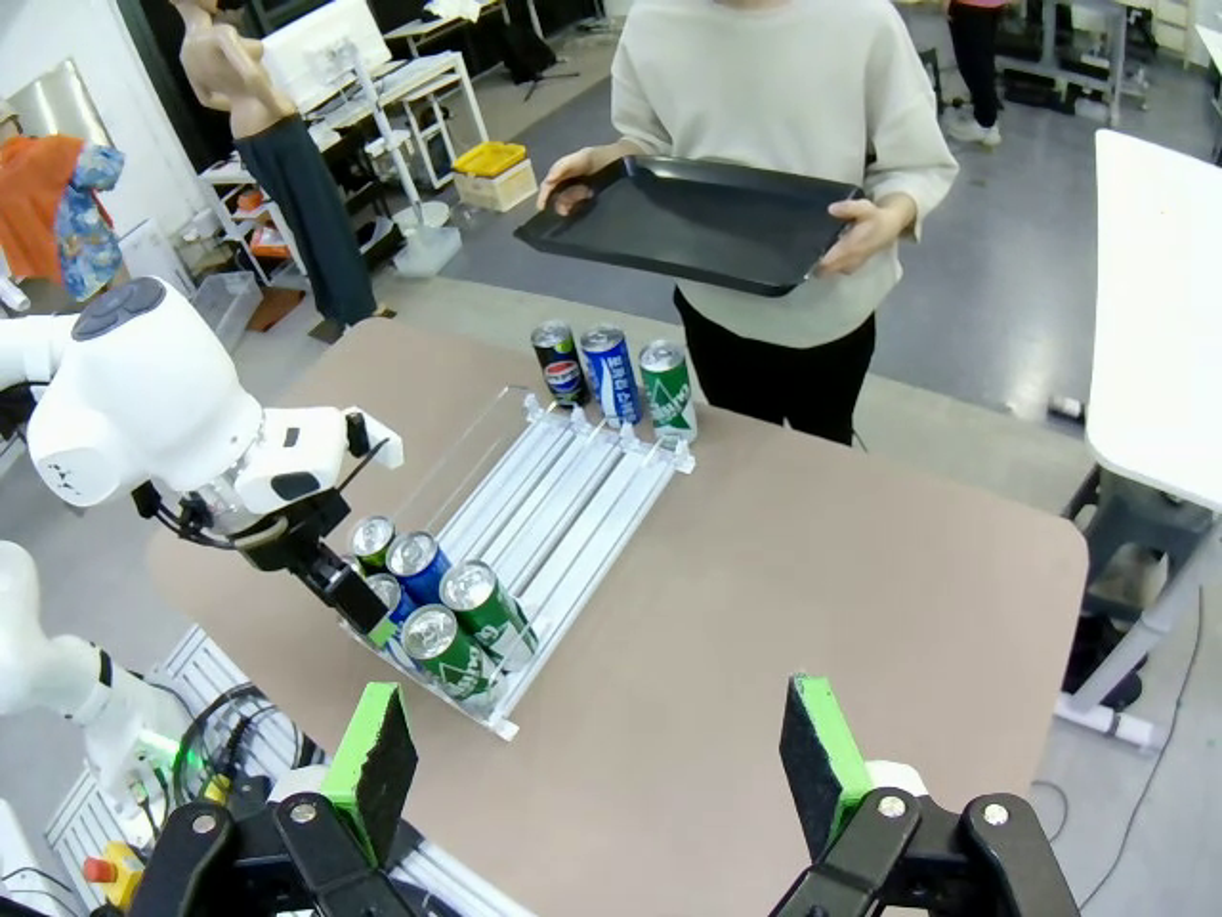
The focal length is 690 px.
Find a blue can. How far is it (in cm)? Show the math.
Pixel: (417, 558)
Opposite edges: (403, 584), (442, 550)
Size in the image = √((442 − 403)² + (584 − 550)²) = 52 px
Actual size ≈ 4.8 cm
Distance from the camera = focal length × actual size / size in the image = 690 × 4.8 / 52 = 63.7 cm
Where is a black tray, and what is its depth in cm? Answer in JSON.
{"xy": [736, 228], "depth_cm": 75.5}
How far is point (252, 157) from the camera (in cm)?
205.3
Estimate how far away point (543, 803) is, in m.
0.58
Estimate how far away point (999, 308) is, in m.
2.16
